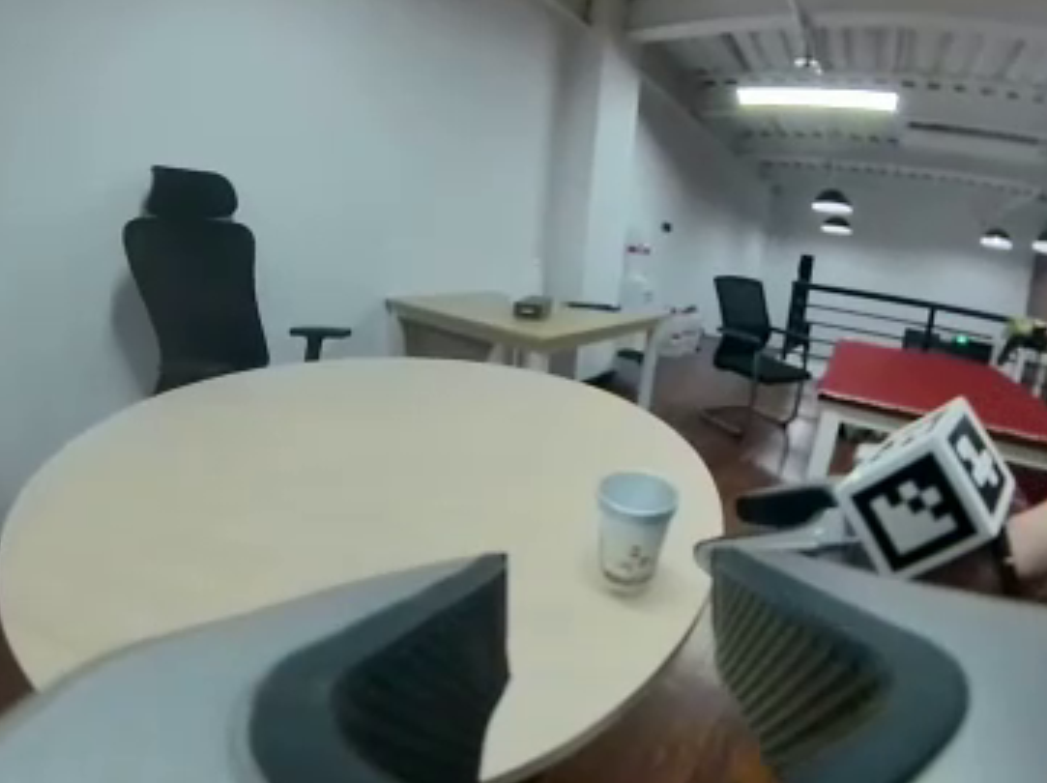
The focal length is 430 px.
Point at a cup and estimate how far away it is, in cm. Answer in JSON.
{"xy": [639, 529], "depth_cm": 34.6}
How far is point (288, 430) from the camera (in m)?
0.57
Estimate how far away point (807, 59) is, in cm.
216.7
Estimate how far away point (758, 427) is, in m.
2.52
